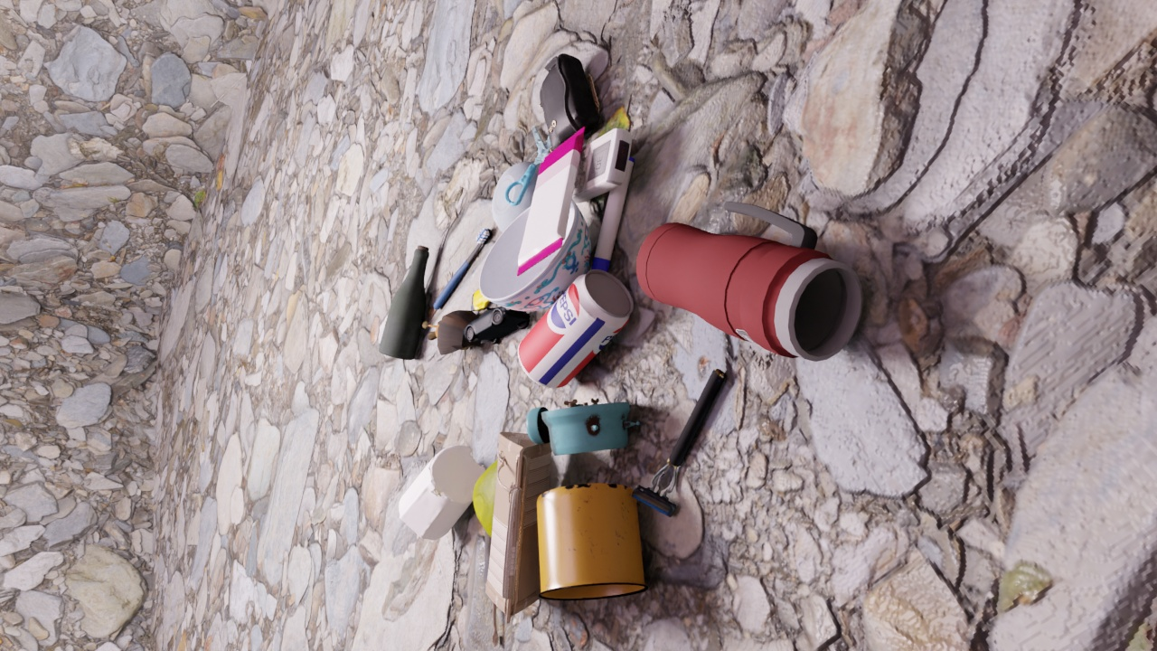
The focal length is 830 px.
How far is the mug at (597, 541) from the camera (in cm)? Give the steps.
Opposite edges: (591, 483), (591, 598)
Physical size ≈ 11.0 cm
Apparent size = 598 - 483 = 115 px
Distance from the camera = focal length * physical size / apparent size = 830 * 11.0 / 115 = 79.4 cm
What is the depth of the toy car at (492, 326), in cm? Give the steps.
Opposite edges: (466, 342), (522, 311)
Physical size ≈ 8.1 cm
Apparent size = sqrt((522 - 466)^2 + (342 - 311)^2) = 64 px
Distance from the camera = focal length * physical size / apparent size = 830 * 8.1 / 64 = 105.0 cm
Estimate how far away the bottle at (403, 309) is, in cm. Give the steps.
Opposite edges: (424, 246), (396, 358)
Physical size ≈ 17.7 cm
Apparent size = sqrt((424 - 396)^2 + (358 - 246)^2) = 115 px
Distance from the camera = focal length * physical size / apparent size = 830 * 17.7 / 115 = 127.7 cm
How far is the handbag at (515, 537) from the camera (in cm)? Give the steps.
Opposite edges: (524, 433), (508, 619)
Physical size ≈ 18.4 cm
Apparent size = sqrt((524 - 508)^2 + (619 - 433)^2) = 187 px
Distance from the camera = focal length * physical size / apparent size = 830 * 18.4 / 187 = 81.7 cm
